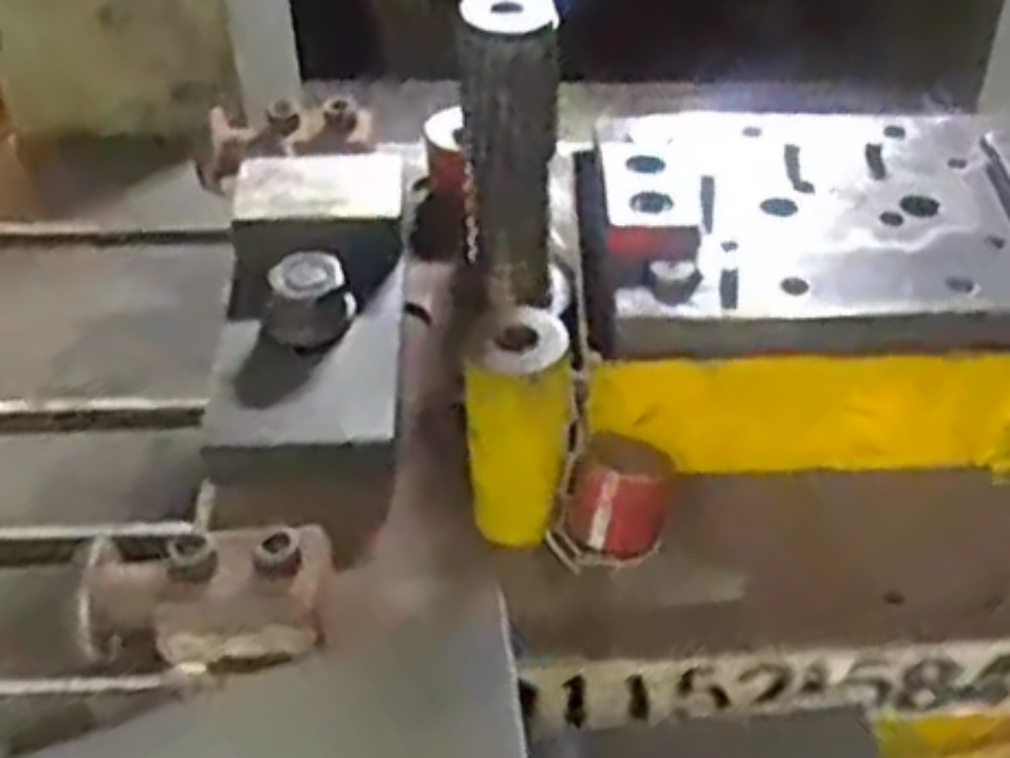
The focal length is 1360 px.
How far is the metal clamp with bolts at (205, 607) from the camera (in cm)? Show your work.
Endpoints: (79, 593), (334, 573)
Real size ~ 9.5 cm
Size in pixels = sqrt((334 - 79)**2 + (593 - 573)**2) = 256 px
Depth = focal length * real size / size in pixels = 1360 * 9.5 / 256 = 50.5 cm
